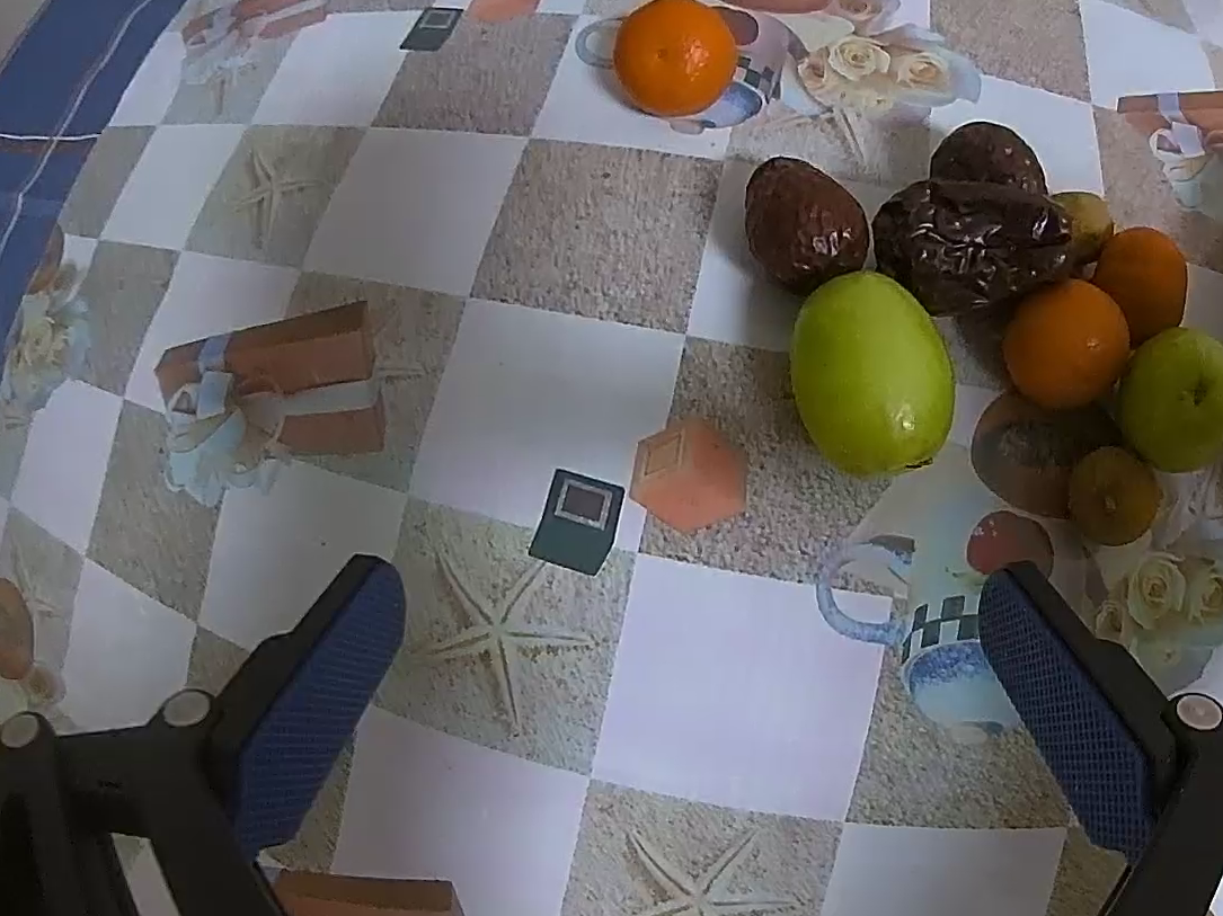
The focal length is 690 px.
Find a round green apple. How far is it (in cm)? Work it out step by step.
Pixel: (871, 361)
Endpoints: (844, 274), (896, 470)
Apparent size = sqrt((896 - 844)^2 + (470 - 274)^2) = 203 px
Actual size: about 4.8 cm
Distance = focal length * actual size / apparent size = 690 * 4.8 / 203 = 16.3 cm
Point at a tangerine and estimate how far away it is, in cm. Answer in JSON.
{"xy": [1140, 269], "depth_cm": 16.4}
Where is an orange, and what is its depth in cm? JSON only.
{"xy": [1065, 345], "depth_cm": 15.7}
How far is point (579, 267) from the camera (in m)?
0.20
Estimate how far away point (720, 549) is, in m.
0.17
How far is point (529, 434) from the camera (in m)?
0.18
